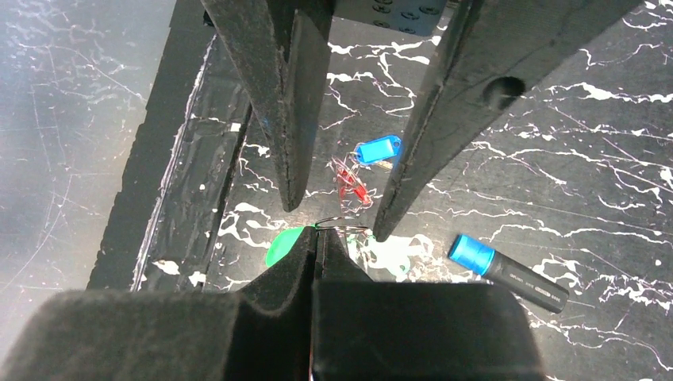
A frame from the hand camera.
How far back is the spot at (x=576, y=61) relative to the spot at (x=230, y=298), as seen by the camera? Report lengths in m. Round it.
0.31 metres.
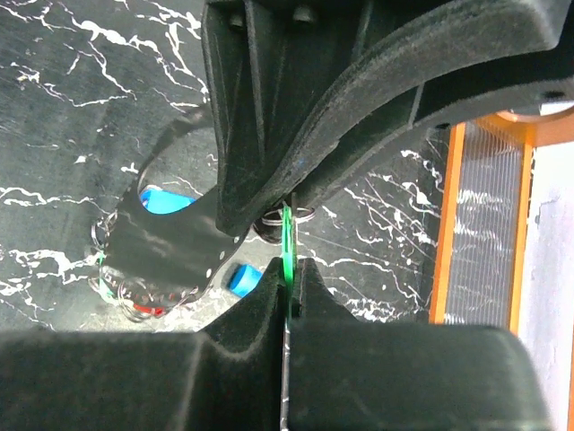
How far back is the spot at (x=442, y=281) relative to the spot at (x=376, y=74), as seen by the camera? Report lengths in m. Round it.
0.36 metres.
